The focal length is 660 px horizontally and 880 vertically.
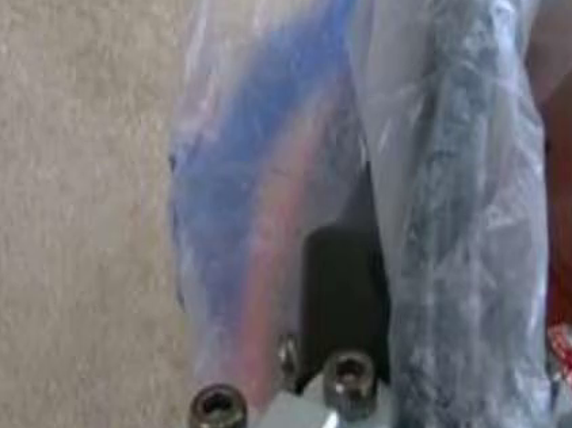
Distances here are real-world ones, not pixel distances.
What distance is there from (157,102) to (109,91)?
35mm

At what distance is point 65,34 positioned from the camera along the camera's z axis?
495 mm

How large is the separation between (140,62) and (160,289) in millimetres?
131

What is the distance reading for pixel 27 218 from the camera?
17.83 inches

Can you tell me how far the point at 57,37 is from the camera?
49.2 cm

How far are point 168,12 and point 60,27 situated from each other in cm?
8.2

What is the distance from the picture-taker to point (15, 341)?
43.2cm

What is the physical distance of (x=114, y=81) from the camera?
0.500m

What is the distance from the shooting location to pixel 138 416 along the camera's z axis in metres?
0.448

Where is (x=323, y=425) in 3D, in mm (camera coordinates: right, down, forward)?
(5, 21, 89)

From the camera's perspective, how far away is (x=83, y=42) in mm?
499

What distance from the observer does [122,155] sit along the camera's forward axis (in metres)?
0.489

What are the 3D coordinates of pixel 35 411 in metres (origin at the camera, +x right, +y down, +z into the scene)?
(-0.153, 0.092, 0.426)

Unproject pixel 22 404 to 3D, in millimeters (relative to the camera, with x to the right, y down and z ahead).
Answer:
(-161, 88, 424)

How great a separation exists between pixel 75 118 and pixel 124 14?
76 mm

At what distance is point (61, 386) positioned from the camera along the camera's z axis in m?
0.436
